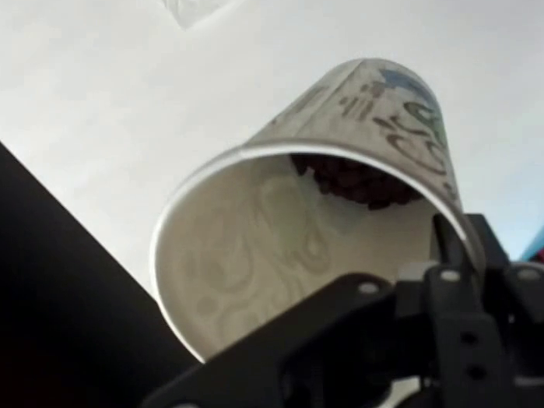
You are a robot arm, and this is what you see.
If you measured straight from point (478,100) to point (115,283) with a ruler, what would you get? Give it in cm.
Close to 83.7 cm.

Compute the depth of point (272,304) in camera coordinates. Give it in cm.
19.8 cm.

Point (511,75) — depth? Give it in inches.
Estimated at 11.1 in.

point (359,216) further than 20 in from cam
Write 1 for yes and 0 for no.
0

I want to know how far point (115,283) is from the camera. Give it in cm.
Roughly 101.9 cm from the viewpoint.

